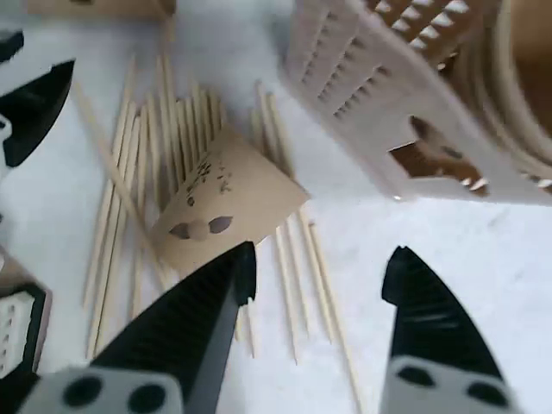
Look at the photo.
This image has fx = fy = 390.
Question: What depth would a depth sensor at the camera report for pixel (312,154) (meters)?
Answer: roughly 0.302m

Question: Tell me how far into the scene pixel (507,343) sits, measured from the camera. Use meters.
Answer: roughly 0.309m

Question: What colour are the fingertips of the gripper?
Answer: Black

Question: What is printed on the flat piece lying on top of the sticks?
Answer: It has a dark, leafy plant-like design printed on it.

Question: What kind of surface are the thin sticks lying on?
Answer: A plain white surface

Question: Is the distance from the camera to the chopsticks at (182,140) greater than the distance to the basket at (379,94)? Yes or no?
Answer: yes

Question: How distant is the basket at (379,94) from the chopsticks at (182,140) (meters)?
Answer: roughly 0.157m

